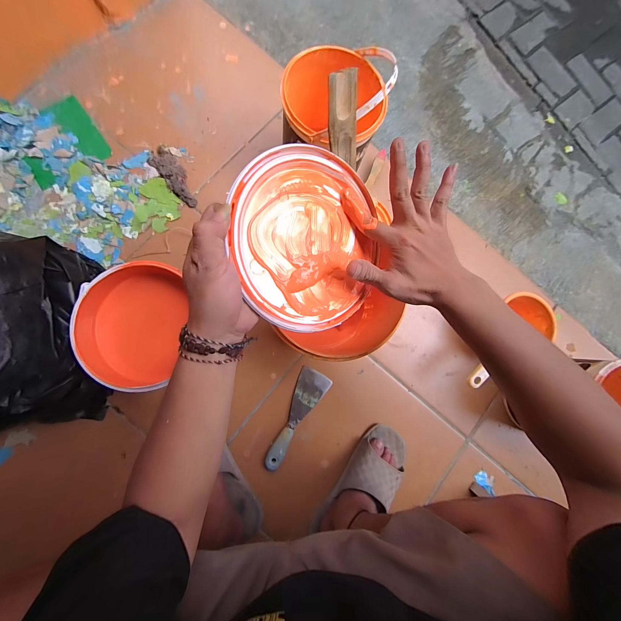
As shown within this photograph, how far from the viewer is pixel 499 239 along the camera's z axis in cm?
67.6

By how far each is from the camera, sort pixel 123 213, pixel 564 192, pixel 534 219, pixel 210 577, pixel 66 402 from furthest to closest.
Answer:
1. pixel 564 192
2. pixel 534 219
3. pixel 123 213
4. pixel 66 402
5. pixel 210 577

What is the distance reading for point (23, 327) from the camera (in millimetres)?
365

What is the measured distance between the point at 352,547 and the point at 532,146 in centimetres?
114.3

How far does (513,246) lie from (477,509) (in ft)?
2.044

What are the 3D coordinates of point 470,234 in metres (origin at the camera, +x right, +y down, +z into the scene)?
(0.384, -0.182, 0.663)

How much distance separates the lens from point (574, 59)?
3.456ft

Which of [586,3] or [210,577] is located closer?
[210,577]

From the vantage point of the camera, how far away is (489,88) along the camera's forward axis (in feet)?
2.913

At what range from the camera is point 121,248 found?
1.849ft

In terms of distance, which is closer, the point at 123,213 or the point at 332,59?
the point at 332,59

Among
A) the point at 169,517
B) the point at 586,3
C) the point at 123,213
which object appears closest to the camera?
the point at 169,517

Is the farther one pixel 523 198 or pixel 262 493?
pixel 523 198

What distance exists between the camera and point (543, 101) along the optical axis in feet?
3.341

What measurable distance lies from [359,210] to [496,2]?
1.457m

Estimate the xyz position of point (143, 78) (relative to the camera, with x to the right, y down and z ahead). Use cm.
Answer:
(-37.5, -52.1, 62.0)

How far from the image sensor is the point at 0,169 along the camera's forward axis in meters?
0.544

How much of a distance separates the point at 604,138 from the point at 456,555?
4.923 feet

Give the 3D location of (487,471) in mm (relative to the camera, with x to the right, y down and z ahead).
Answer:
(389, 354, 608)

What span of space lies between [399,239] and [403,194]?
0.046 meters

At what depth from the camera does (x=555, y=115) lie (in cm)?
101.2

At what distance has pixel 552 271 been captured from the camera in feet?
2.291

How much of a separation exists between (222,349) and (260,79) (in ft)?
2.320
